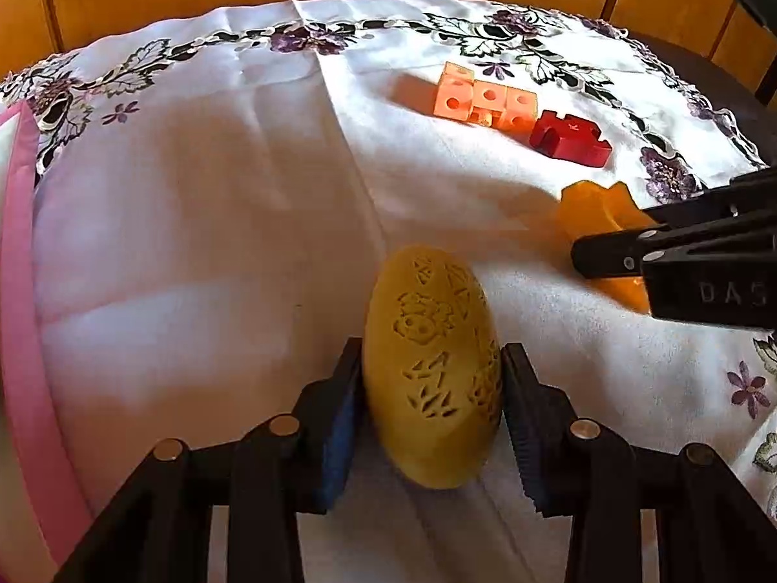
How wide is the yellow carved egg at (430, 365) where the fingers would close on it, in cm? Approx. 3.6 cm
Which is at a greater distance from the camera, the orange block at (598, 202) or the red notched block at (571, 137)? The red notched block
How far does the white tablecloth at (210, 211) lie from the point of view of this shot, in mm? Approx. 149 mm
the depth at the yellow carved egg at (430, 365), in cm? Approx. 9.2 cm
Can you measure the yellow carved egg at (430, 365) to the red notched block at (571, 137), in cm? Approx. 17.0 cm
